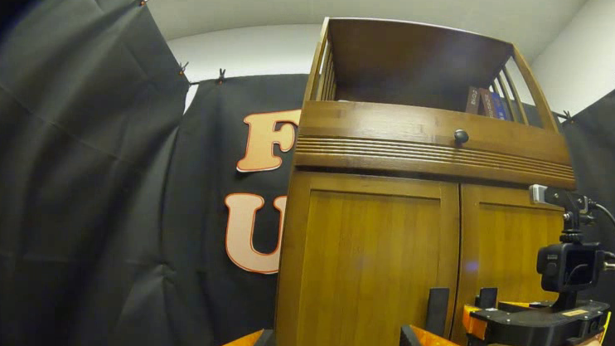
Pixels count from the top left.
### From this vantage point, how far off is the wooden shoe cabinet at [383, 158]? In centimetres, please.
About 41.8 cm.

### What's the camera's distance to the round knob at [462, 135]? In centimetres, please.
About 38.8 cm.

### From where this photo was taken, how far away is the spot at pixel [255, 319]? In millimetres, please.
About 849 mm.

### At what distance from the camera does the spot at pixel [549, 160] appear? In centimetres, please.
About 35.6 cm.

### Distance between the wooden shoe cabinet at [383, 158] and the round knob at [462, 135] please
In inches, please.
About 5.7 in.

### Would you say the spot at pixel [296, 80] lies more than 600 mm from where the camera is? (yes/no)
Yes.

